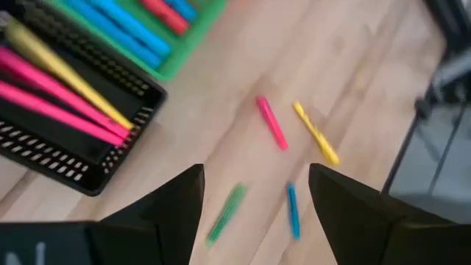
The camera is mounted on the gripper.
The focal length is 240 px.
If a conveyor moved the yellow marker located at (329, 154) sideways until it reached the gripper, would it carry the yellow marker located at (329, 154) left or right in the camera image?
left

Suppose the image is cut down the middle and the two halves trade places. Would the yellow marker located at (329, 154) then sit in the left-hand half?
yes

